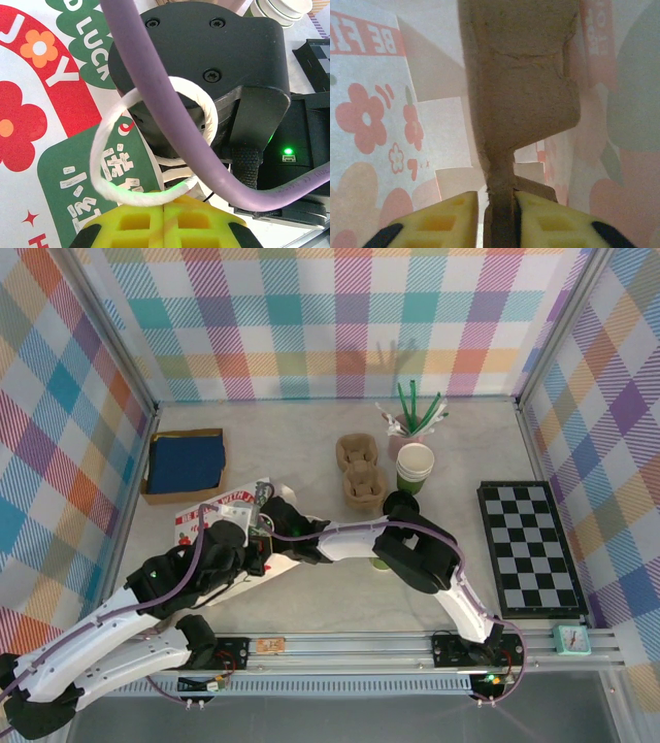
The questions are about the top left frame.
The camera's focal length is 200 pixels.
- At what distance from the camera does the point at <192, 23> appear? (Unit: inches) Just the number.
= 3.1
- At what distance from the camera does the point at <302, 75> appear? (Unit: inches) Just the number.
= 20.0
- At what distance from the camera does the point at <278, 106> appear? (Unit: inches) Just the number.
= 2.6
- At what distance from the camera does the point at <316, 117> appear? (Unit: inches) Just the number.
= 4.9
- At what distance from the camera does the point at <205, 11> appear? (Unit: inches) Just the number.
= 3.2
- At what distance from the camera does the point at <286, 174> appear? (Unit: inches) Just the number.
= 4.7
